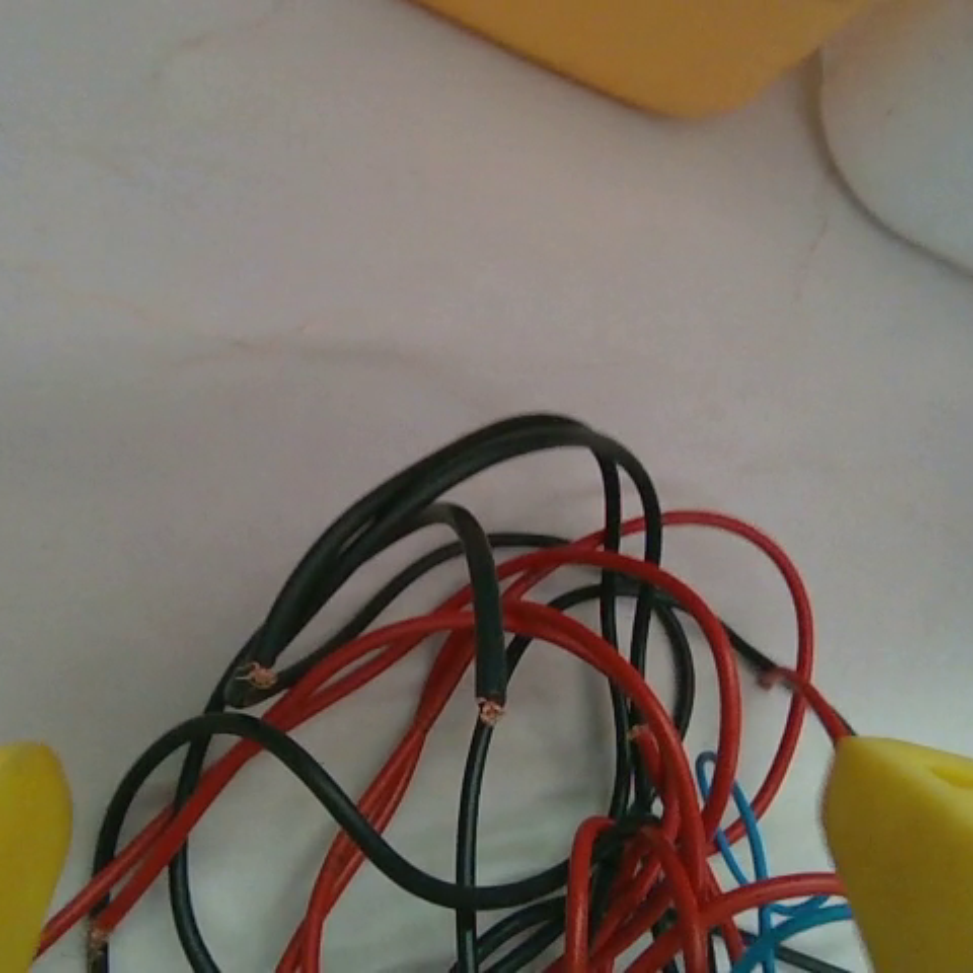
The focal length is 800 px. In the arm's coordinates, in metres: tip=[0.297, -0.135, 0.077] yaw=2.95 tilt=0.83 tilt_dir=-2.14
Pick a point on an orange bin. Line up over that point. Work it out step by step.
Orange bin: at (684, 59)
Where the gripper would land: (320, 766)
Gap right in the picture ≈ 0.076 m
Gap up in the picture ≈ 0.163 m
Picture right, in the arm's axes = (cos(yaw), sin(yaw)) = (cos(2.95), sin(2.95)) = (-0.982, 0.190)
Picture up, in the arm's axes = (-sin(yaw), cos(yaw)) = (-0.190, -0.982)
Move = gap right · picture right + gap up · picture up = 0.076 · (-0.982, 0.190) + 0.163 · (-0.190, -0.982) = (-0.106, -0.146) m
New position = tip + move = (0.297, -0.135) + (-0.106, -0.146) = (0.191, -0.281) m
Length of the move = √((-0.106)² + (-0.146)²) = 0.180 m
Lined up before moving (within 0.02 m)? 0.180 ≥ 0.02, so no
